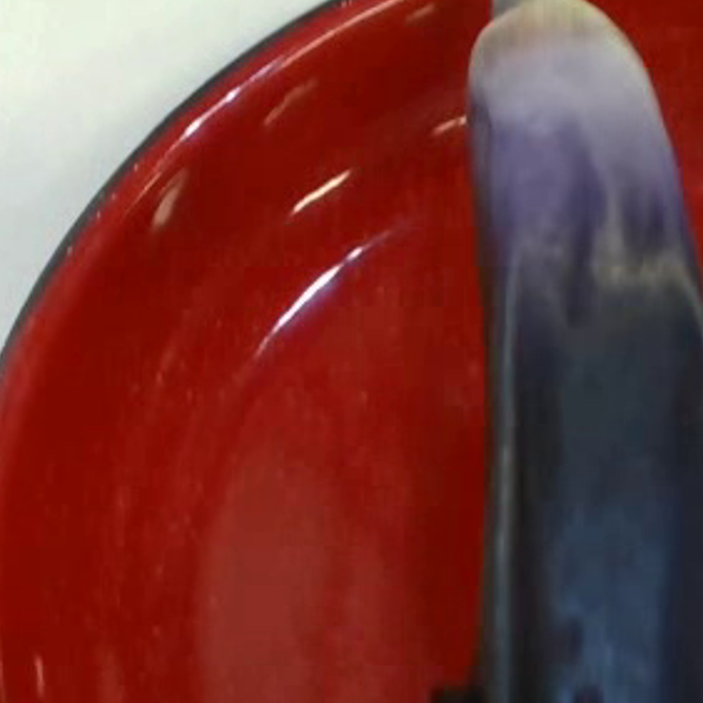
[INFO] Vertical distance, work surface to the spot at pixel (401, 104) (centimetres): 2
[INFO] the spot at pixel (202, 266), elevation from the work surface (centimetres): 2
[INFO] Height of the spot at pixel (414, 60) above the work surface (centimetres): 3
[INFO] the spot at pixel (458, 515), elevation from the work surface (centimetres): 0
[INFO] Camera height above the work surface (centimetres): 27
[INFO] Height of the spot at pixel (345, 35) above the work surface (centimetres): 4
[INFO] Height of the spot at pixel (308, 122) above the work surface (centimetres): 3
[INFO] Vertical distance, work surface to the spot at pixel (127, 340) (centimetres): 2
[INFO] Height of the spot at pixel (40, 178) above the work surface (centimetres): 0
